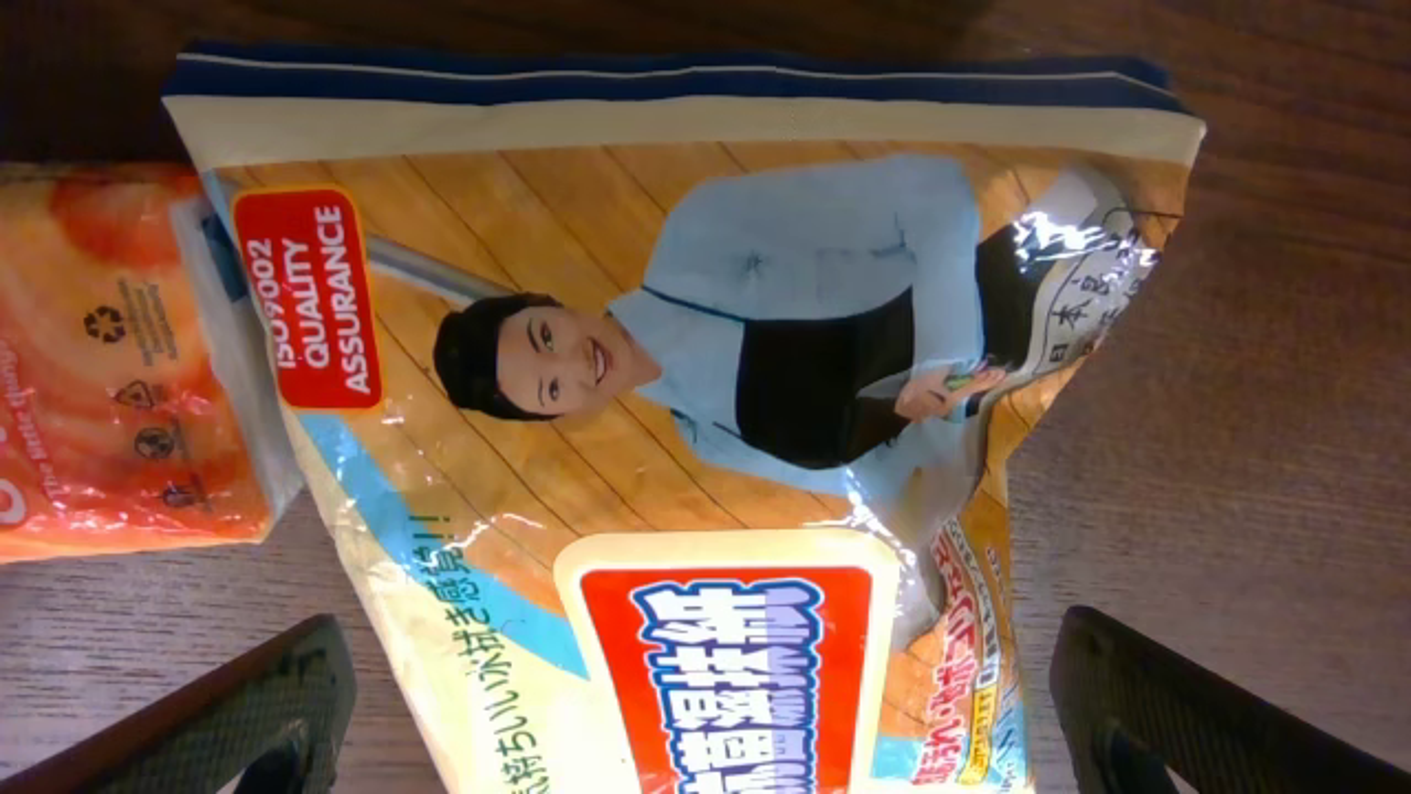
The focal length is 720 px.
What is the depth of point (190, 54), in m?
0.093
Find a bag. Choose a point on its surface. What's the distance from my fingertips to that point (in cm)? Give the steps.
Where the fingertips would meet: at (699, 652), depth ≈ 9.5 cm
Bag: at (144, 448), depth ≈ 9.7 cm
Ahead = object depth − fingertip depth = 9.7 − 9.5 = 0.2 cm
Right of the fingertips ≈ -7.6 cm
Down from the fingertips ≈ -2.7 cm
Distance = √(ahead² + right² + down²) = √(0.2² + (-7.6)² + (-2.7)²) = 8.1 cm
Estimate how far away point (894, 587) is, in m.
0.106
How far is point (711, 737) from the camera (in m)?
0.136
